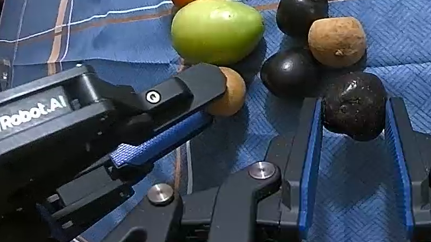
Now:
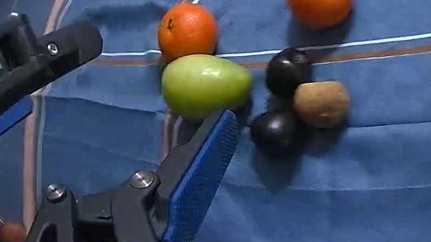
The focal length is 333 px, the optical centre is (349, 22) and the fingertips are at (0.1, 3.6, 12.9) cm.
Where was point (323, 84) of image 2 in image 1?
[338, 20]
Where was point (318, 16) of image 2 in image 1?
out of view
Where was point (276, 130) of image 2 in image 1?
[288, 71]
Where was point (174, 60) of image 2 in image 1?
[184, 6]
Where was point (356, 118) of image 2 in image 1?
[373, 56]
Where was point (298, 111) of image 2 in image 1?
[312, 49]
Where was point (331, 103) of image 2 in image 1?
[346, 40]
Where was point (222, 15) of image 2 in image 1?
out of view
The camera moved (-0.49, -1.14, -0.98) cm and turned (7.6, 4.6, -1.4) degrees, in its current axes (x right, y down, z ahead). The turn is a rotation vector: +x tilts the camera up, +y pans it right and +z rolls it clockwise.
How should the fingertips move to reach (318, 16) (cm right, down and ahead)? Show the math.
Same point in image 1: out of view, so can't triangulate
Estimated depth: about 17.3 cm
Right of the camera = (x - centre x) * depth / focal length = (318 - 349) * 17.3 / 333 = -1.6 cm
Down from the camera = (y - centre y) * depth / focal length = (16 - 22) * 17.3 / 333 = -0.3 cm
From the fingertips = (right, down, depth) - fingertips = (-1.6, -0.3, 17.3) - (0.1, 3.6, 12.9) = (-1.7, -3.9, 4.4) cm
Is that point where the fingertips would close? no
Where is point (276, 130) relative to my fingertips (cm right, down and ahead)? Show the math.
Same point in image 1: (288, 71)
Lens distortion: too large to triangulate
Estimated depth: about 14.9 cm
Right of the camera: about -3.4 cm
Down from the camera: about 5.1 cm
From the fingertips = (right, down, depth) - fingertips = (-3.4, 5.1, 14.9) - (0.1, 3.6, 12.9) = (-3.5, 1.5, 2.0) cm
Is that point where the fingertips would close? no
